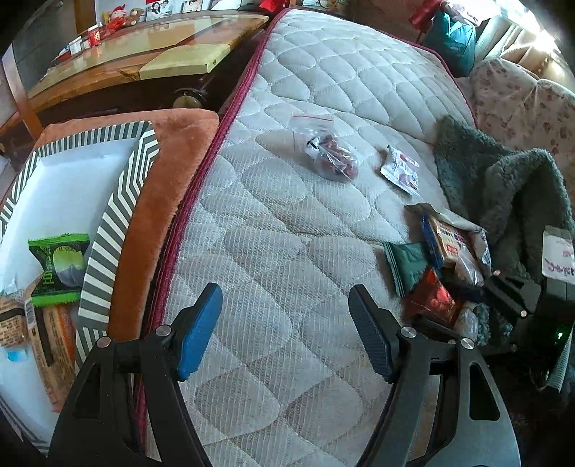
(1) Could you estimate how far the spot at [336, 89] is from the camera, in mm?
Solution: 306 mm
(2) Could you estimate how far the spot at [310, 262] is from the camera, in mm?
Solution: 186 mm
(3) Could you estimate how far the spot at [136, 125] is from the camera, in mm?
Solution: 160 mm
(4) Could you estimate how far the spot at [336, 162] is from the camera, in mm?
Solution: 210 mm
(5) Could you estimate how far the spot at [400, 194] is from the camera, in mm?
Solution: 251 mm
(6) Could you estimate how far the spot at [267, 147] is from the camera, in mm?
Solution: 241 mm
